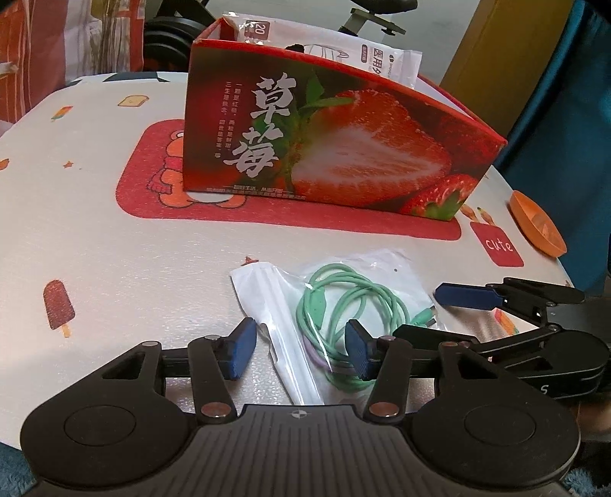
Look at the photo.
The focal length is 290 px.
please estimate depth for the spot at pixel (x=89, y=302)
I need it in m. 0.141 m
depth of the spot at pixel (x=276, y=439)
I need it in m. 0.049 m
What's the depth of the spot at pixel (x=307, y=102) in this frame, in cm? 17.7 cm
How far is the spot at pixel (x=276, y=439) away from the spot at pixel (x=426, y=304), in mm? 198 mm
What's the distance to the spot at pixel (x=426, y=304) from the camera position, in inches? 8.5 in
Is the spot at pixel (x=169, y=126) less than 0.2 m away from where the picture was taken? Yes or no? no
